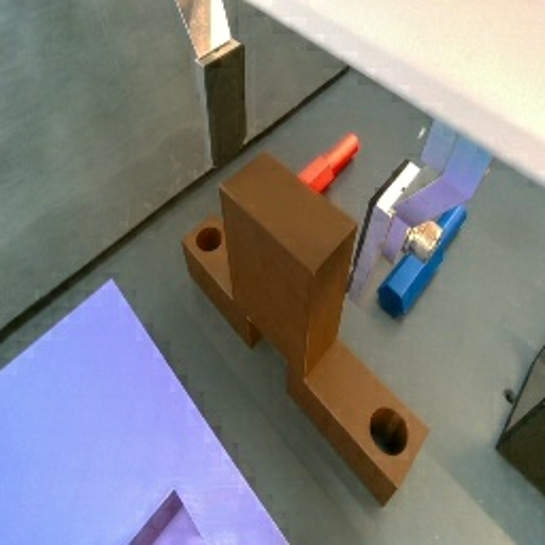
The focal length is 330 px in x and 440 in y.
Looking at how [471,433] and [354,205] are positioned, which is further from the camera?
[354,205]

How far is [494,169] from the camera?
12.38 inches

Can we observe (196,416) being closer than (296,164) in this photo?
Yes

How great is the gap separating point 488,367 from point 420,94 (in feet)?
0.668

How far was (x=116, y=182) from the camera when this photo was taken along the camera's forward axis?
273 millimetres

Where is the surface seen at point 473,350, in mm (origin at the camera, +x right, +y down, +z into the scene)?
(140, 38, 223)

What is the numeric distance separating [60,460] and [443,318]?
23.8 centimetres

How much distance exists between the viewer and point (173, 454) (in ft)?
0.474

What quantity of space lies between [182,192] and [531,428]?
283 millimetres

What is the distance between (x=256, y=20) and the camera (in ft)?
1.120

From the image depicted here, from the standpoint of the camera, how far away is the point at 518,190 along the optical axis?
29.8cm

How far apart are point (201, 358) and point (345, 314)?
0.105 metres

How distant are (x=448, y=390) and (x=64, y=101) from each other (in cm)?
31.6

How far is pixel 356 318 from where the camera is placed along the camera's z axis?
23.9 cm

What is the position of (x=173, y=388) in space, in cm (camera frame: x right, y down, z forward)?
(-4.4, 4.1, 15.9)

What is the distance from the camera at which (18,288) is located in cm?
24.0

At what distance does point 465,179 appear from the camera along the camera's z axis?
9.5 centimetres

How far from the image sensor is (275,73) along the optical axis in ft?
1.160

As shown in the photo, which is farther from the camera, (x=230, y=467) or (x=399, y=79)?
(x=230, y=467)

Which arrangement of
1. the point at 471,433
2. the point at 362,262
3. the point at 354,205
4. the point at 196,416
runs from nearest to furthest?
1. the point at 362,262
2. the point at 196,416
3. the point at 471,433
4. the point at 354,205

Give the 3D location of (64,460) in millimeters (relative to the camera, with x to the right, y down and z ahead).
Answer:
(-88, 61, 144)

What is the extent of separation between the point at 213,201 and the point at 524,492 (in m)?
0.266

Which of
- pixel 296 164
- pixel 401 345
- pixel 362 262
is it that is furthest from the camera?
pixel 296 164
